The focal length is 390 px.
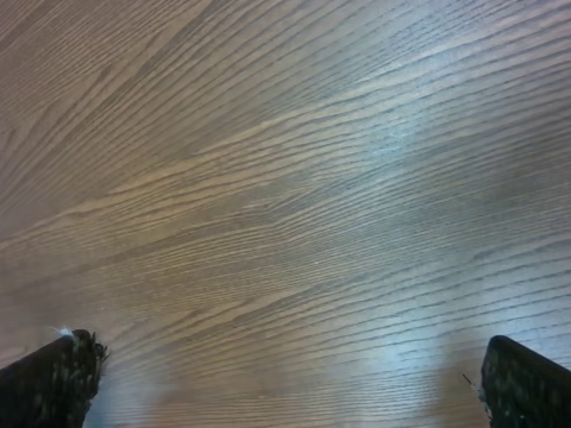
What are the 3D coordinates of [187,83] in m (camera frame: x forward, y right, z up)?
(0.378, -0.095, 0.127)

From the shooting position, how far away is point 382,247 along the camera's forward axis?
0.34m

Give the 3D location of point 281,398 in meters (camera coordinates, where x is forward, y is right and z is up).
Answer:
(0.436, -0.004, -0.209)

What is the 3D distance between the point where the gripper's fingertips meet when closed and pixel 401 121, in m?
0.26

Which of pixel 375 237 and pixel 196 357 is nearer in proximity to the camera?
pixel 375 237

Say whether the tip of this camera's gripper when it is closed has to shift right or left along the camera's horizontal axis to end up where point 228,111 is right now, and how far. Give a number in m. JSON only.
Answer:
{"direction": "left", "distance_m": 0.056}

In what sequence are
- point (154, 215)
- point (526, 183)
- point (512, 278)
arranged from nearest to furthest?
point (526, 183) → point (512, 278) → point (154, 215)

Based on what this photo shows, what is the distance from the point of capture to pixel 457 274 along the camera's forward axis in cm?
32.3

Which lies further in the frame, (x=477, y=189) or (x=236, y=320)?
(x=236, y=320)

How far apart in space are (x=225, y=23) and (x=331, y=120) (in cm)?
13.2

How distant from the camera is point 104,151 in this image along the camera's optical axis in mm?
443

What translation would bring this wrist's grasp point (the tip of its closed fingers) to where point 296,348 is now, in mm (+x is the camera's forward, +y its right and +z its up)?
(314, 10, -109)

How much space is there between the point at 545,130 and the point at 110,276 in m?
0.49

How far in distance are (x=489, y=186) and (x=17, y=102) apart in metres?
0.54

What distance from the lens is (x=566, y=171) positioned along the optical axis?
0.893 ft

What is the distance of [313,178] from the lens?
0.35 metres

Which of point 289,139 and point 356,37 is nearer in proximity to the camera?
point 356,37

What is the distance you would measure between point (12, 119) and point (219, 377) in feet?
1.35

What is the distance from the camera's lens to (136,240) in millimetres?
460

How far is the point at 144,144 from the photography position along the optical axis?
1.372 feet

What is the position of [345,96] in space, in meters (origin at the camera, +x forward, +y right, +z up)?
(0.322, 0.051, 0.098)

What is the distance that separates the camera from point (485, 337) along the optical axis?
327 mm

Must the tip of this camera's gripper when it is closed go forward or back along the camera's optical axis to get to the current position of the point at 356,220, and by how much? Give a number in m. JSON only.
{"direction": "forward", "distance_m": 0.251}

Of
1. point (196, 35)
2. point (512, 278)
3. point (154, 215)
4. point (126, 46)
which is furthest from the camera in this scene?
point (154, 215)

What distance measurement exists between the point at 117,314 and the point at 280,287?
24.7 cm

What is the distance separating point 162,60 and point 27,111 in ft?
0.71

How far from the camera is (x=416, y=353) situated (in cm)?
35.6
